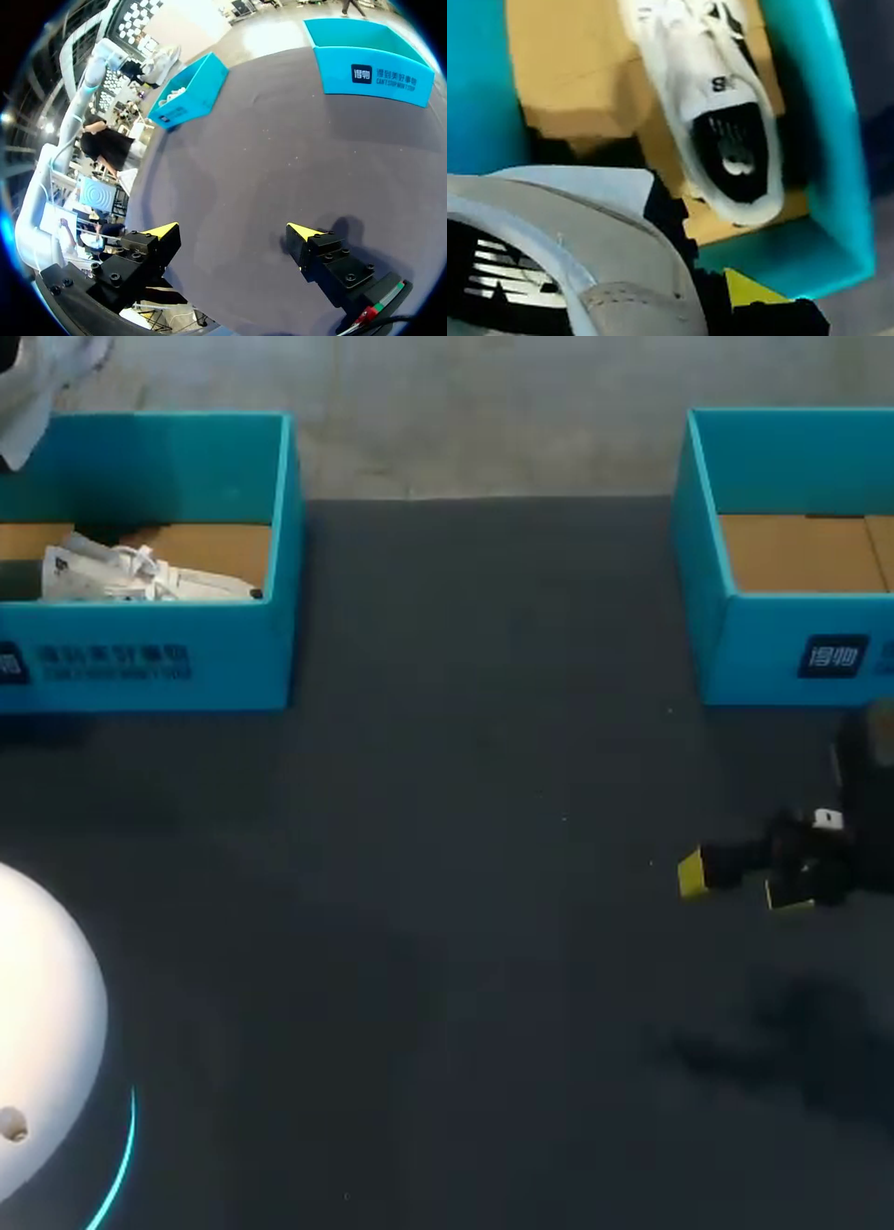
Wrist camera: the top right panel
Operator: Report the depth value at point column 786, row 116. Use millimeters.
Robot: About 318 mm from the camera.
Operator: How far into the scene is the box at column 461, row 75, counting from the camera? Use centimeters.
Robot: Roughly 24.0 cm from the viewpoint.
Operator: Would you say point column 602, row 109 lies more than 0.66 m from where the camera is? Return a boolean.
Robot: false
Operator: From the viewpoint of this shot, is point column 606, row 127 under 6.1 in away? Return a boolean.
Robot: false
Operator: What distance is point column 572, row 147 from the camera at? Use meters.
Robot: 0.337 m from the camera.
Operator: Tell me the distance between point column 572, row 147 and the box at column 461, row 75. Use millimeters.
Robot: Best guess: 141 mm.
